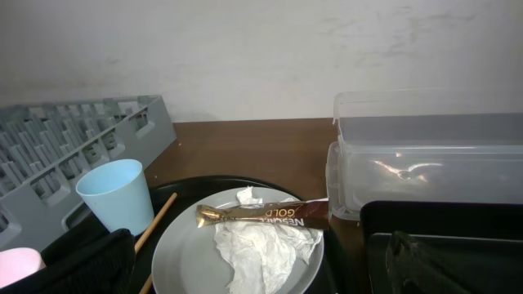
**Is the pale grey plate near [191, 269] less than 31 cm from where the fingers end? (Y/N)**
Y.

**In this picture, the blue cup near [115, 200] is left of the gripper or right? Tell me briefly.**
Left, that's it.

**For pointing straight at the pink cup near [20, 260], is the needed shift up or down in the camera frame? Tell me briefly.**
Down in the wrist-cam view.

**To center the gripper on the pink cup near [20, 260], go left or right? Tell me briefly.**
The answer is left.

**Along the gripper's pointing direction, how far is the fingertip plane from the pink cup near [20, 260]? Tell me briefly.**
About 9 cm along the axis.

